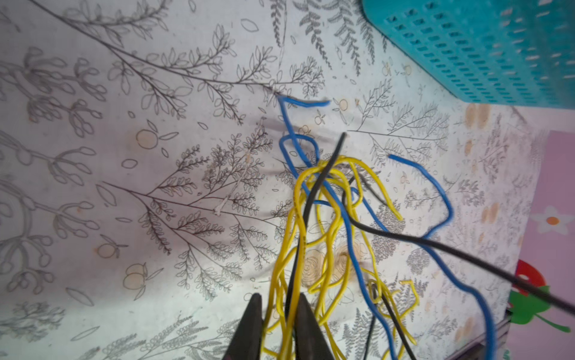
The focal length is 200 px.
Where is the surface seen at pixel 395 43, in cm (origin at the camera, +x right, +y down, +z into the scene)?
(9.6, -11.2, 16.5)

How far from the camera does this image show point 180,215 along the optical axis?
11.2 cm

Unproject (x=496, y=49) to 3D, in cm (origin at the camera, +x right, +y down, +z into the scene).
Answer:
(14.4, -8.6, 13.4)

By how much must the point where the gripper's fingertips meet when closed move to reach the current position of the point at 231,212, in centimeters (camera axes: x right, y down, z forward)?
(-2.9, -3.7, 3.2)

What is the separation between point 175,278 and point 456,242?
36.7 centimetres

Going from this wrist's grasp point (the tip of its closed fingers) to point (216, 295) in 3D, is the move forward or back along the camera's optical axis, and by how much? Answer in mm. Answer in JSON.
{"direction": "forward", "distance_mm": 35}

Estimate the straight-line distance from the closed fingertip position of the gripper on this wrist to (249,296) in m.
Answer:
0.054

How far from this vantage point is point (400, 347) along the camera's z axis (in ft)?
0.841

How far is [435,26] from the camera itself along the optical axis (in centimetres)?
13.2

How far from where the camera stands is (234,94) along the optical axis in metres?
0.116

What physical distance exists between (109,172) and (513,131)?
543mm

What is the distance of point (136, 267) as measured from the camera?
0.346ft

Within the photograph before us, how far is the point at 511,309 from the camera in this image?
1.716 feet

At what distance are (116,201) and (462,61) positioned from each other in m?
0.252

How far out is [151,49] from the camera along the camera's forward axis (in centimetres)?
9.6

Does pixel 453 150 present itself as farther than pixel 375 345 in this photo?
Yes

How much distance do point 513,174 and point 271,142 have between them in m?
0.503

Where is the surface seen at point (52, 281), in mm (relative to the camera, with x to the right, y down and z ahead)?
(-102, 39, 90)

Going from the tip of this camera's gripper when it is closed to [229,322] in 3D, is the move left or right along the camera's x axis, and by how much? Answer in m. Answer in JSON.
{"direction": "left", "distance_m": 0.033}

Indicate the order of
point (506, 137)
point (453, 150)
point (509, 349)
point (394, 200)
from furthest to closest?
point (509, 349)
point (506, 137)
point (453, 150)
point (394, 200)

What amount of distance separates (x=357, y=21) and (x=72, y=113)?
0.183 m

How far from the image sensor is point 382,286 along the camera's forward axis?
0.213m

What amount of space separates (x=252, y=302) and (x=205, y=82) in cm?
10.5

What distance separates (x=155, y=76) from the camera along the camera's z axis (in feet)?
0.321

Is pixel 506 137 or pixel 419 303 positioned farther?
pixel 506 137

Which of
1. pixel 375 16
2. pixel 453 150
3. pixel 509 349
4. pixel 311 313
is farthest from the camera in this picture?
pixel 509 349
